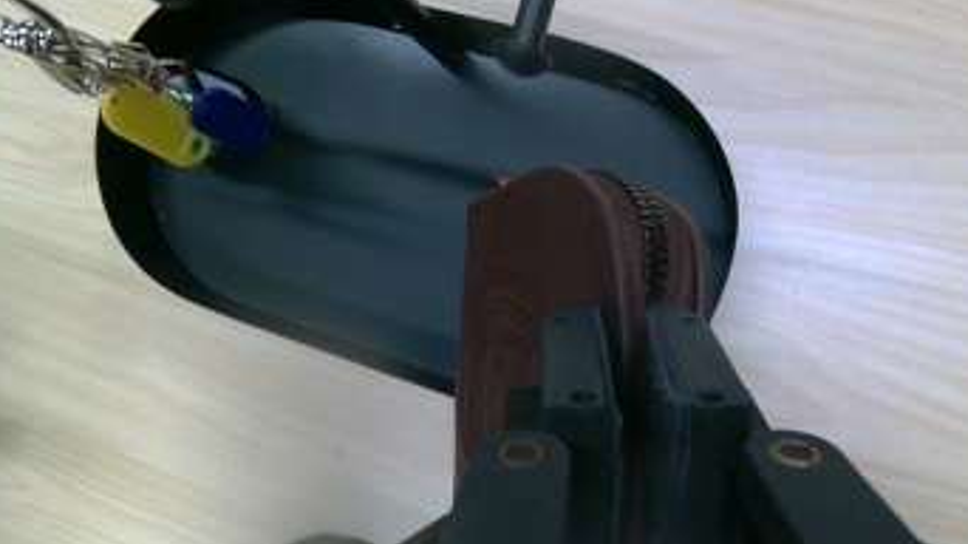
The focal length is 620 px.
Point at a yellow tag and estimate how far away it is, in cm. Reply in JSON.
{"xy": [148, 120], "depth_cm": 23.5}
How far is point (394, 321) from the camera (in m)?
0.288
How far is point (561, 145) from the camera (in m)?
0.272
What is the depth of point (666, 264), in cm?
13.7
